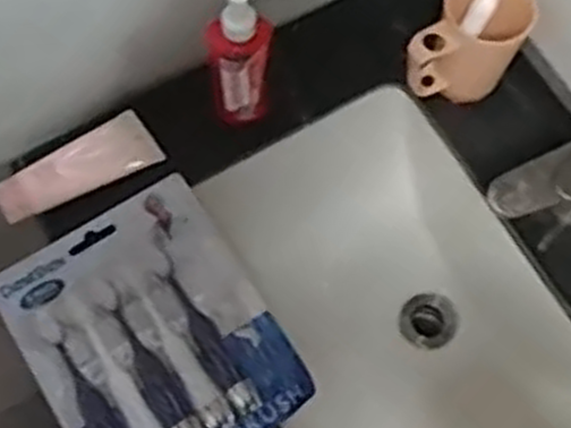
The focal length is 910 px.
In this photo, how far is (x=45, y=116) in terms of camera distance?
82.6 centimetres

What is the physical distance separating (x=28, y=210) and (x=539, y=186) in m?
0.44

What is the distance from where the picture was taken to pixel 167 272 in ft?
2.61

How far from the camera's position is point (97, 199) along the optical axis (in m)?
0.81

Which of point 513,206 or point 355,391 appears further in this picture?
point 355,391

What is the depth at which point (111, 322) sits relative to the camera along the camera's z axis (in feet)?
2.59

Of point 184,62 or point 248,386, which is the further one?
point 184,62

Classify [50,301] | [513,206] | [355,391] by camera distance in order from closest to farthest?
[513,206] → [50,301] → [355,391]

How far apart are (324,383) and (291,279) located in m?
0.11

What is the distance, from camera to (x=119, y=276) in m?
0.80

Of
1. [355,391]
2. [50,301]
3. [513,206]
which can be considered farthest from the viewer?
[355,391]

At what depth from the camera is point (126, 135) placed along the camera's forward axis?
83.7 cm

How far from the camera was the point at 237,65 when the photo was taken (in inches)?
29.46

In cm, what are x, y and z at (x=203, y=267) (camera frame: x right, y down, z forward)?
(-7.5, 4.9, 82.6)

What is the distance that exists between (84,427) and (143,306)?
0.11 meters

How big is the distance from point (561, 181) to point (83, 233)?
16.11 inches

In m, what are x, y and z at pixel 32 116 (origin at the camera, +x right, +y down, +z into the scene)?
(-0.229, -0.089, 0.817)

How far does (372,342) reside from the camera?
0.92 m

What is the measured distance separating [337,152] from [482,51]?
0.17m

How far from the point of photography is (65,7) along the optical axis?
28.41 inches

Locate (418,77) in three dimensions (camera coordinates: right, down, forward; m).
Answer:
(0.124, -0.127, 0.838)

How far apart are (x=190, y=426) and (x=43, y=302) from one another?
16.8 centimetres

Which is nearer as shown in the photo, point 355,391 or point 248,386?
point 248,386
